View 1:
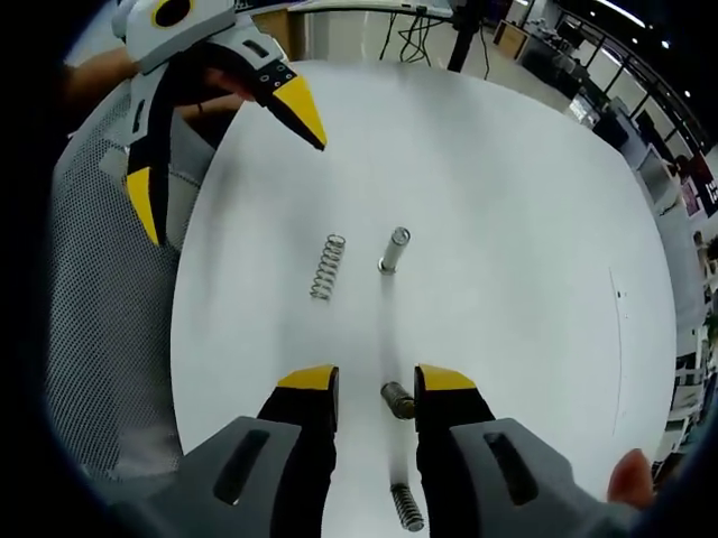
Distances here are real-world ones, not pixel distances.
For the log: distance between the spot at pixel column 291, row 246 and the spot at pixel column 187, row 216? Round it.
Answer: 16 centimeters
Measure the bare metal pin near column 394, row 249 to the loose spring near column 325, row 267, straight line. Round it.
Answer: 7 centimeters
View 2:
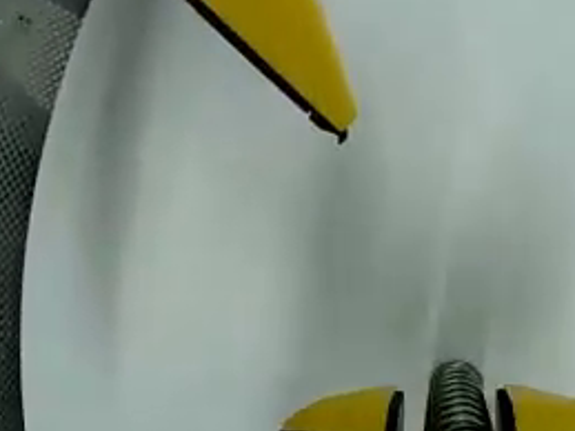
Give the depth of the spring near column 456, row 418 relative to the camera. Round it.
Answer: 10 centimeters
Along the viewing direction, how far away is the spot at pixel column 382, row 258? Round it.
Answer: 14 centimeters
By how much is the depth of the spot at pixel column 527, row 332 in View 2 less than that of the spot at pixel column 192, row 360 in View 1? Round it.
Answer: 3 centimeters
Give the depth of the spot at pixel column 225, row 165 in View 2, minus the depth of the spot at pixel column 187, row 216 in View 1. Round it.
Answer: -6 centimeters
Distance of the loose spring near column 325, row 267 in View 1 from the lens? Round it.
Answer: 19 centimeters
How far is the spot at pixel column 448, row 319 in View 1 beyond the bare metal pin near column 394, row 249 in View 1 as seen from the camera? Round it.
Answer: 3 centimeters
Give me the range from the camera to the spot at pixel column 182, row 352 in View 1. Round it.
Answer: 15 centimeters
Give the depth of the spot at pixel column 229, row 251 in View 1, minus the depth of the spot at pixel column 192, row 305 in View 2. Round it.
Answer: 3 centimeters
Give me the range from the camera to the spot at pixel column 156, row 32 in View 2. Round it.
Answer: 18 centimeters
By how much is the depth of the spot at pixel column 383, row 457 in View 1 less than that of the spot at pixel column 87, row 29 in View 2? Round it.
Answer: 5 centimeters
